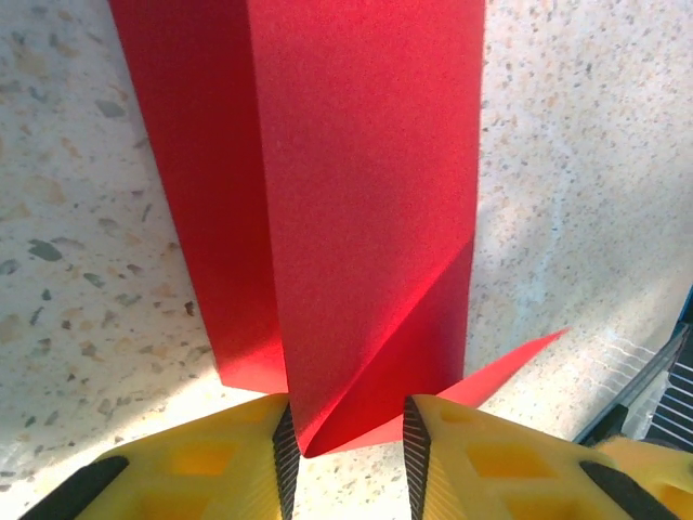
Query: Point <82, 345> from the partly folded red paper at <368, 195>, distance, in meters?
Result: 0.069 meters
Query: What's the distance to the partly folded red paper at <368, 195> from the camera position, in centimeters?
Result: Approximately 10.4 centimeters.
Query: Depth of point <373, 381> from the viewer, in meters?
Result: I'd estimate 0.124 meters.
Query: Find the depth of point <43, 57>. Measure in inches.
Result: Point <43, 57> sits about 2.5 inches away.
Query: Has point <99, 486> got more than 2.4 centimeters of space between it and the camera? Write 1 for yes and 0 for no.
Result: 1
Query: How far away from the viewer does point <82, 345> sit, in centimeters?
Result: That's 8.0 centimeters.
